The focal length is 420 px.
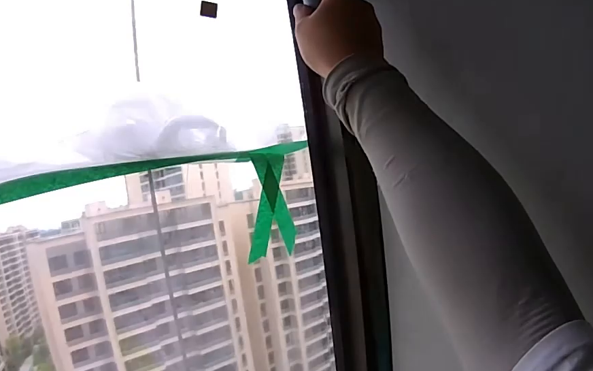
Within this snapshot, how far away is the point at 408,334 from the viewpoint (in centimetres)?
42.8

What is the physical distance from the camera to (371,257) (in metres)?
0.445

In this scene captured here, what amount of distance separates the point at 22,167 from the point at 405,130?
1.132ft

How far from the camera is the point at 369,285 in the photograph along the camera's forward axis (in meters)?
0.448

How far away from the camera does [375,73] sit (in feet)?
0.973

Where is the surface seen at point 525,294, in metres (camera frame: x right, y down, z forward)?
(0.125, 0.054, 0.198)

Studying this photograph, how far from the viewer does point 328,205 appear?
473 mm

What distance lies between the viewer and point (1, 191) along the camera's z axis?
0.305 meters

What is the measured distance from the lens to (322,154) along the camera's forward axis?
18.51 inches

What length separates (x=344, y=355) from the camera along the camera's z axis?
0.465m

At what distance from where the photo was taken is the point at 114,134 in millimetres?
381

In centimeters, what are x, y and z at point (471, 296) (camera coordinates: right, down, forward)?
(10.3, 6.1, 22.3)

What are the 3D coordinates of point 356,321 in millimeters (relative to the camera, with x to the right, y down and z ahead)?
(69, 152, 453)
